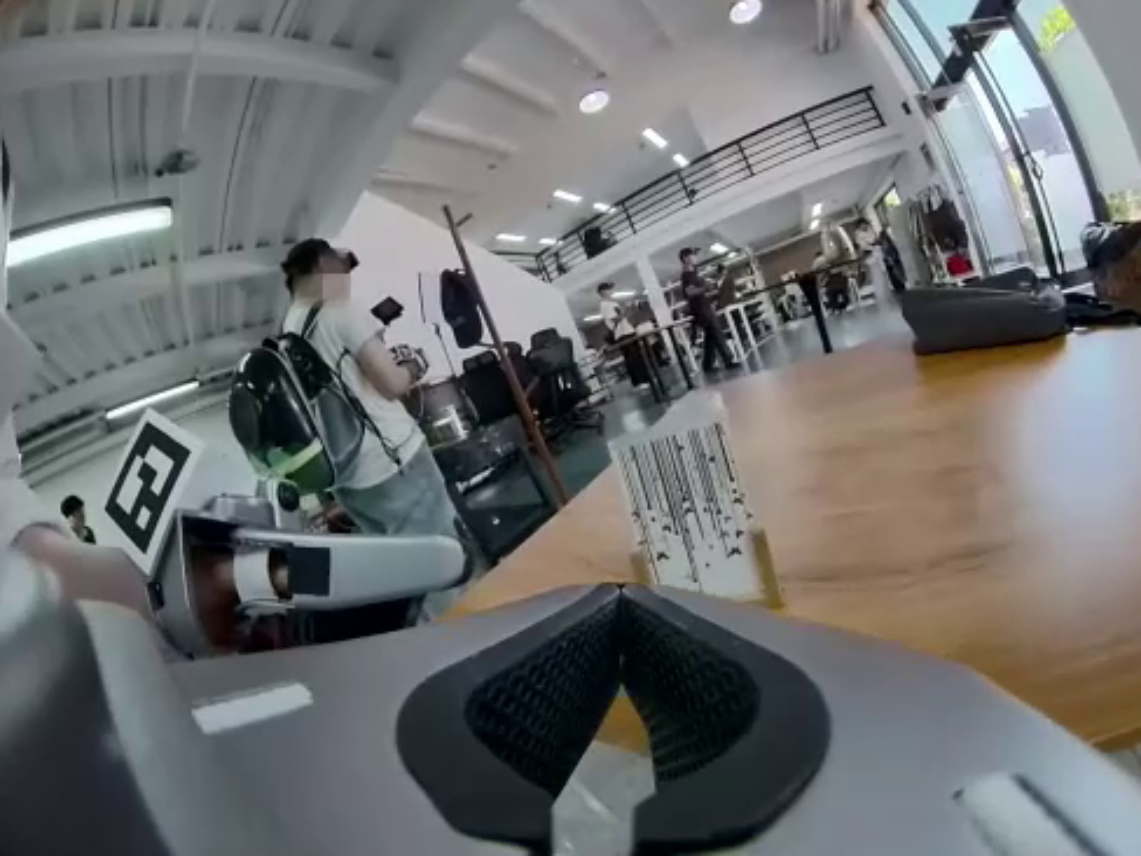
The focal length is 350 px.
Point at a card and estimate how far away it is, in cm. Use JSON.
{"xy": [688, 487], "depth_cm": 25.0}
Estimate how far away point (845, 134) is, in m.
4.371
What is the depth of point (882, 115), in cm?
376.6
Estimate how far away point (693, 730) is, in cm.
7.1
